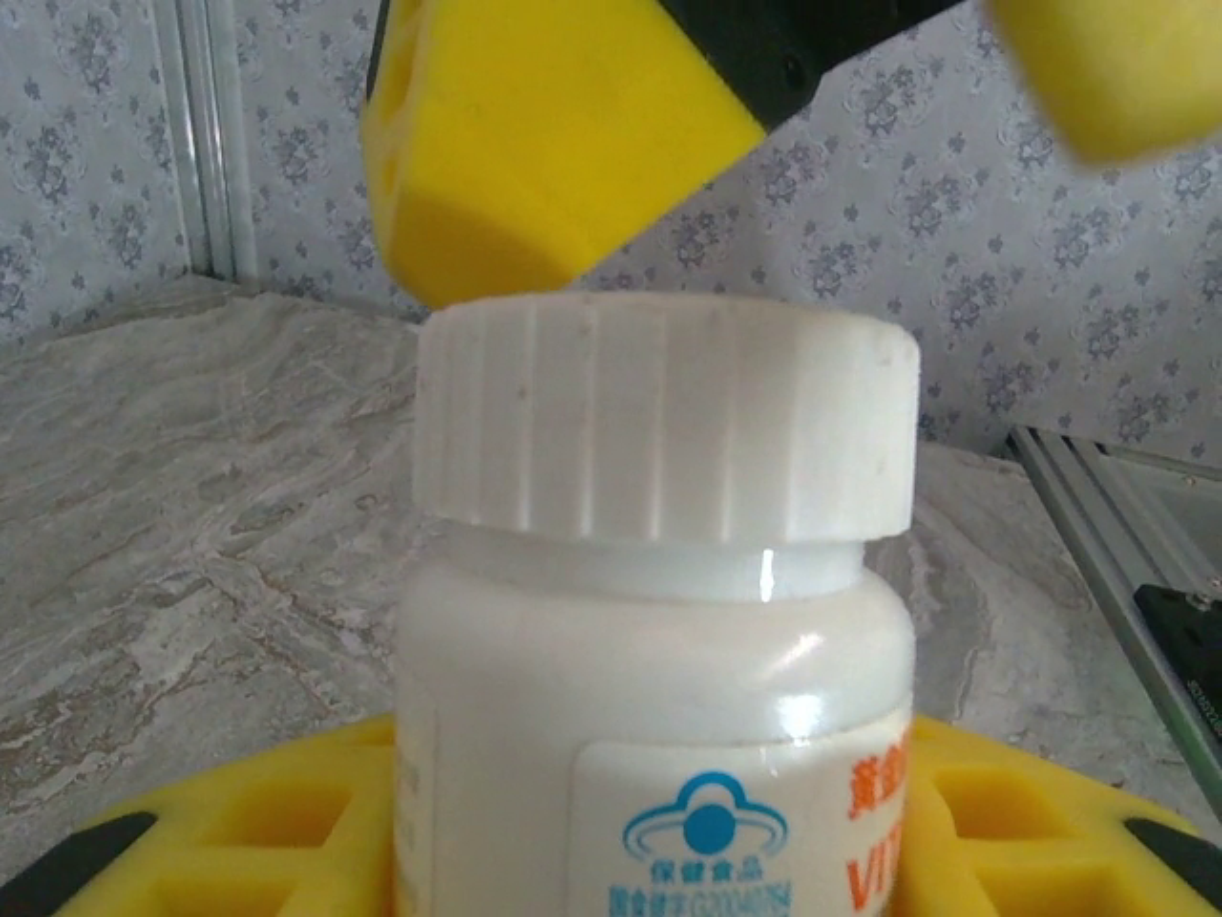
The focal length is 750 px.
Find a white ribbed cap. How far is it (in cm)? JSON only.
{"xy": [583, 415], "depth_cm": 4.6}
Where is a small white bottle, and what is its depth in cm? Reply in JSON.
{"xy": [655, 663], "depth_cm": 4.6}
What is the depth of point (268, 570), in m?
0.363
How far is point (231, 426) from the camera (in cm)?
45.6
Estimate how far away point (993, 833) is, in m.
0.064
